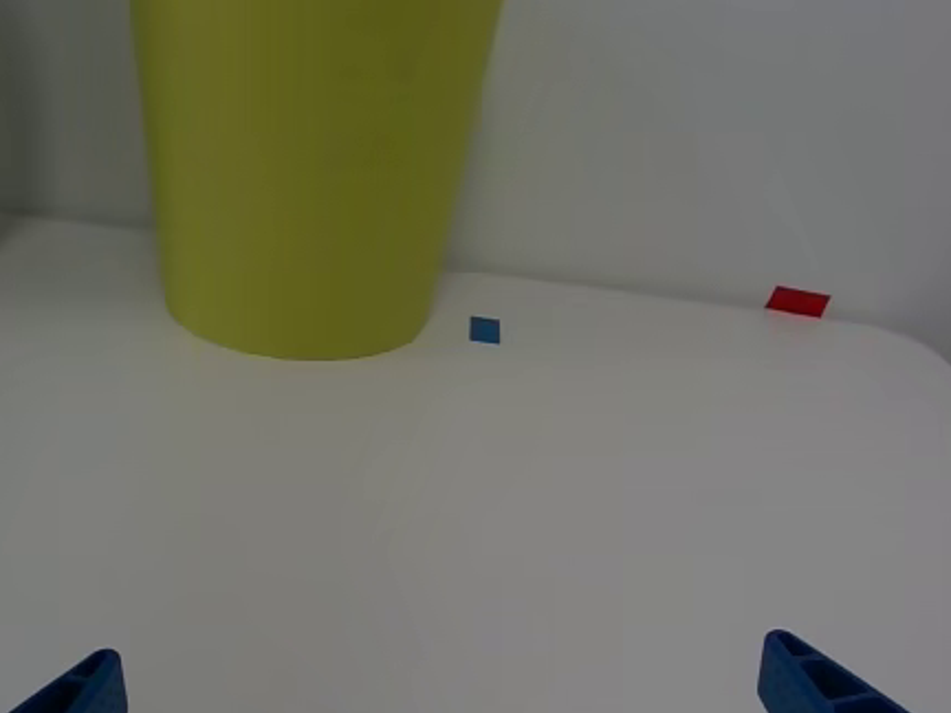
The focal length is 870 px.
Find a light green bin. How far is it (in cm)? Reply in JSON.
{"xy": [304, 108], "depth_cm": 38.9}
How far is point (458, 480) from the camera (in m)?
0.382
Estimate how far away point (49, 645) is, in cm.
26.7
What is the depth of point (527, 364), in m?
0.501
